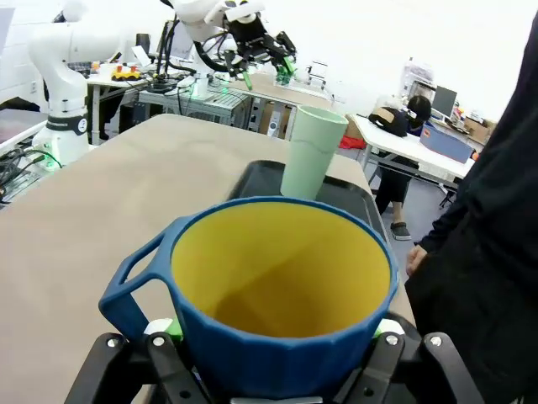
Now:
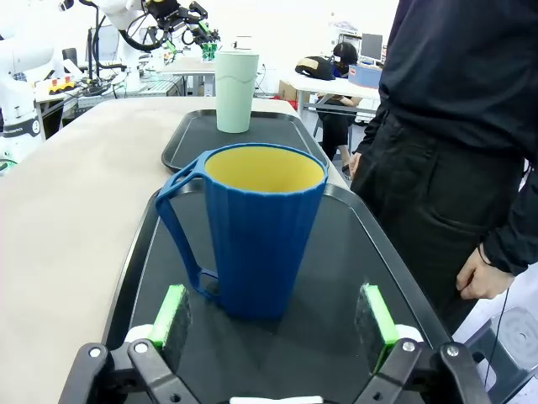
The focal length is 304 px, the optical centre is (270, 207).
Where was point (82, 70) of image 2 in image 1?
[152, 59]
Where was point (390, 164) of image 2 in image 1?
[458, 291]
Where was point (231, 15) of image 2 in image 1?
[311, 38]
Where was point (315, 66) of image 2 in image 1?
[390, 120]
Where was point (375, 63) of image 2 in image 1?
[444, 119]
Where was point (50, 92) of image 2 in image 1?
[113, 77]
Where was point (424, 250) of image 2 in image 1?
hidden
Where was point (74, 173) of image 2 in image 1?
[108, 217]
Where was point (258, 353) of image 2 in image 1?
out of view
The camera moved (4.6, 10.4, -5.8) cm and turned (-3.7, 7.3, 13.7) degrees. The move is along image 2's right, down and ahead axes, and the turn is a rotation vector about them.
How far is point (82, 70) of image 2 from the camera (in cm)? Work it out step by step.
In image 1: (152, 59)
Lens distortion: too large to triangulate
Depth: about 287.2 cm
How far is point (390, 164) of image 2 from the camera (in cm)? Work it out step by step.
In image 1: (458, 291)
Lens distortion: too large to triangulate
Depth: about 46.6 cm
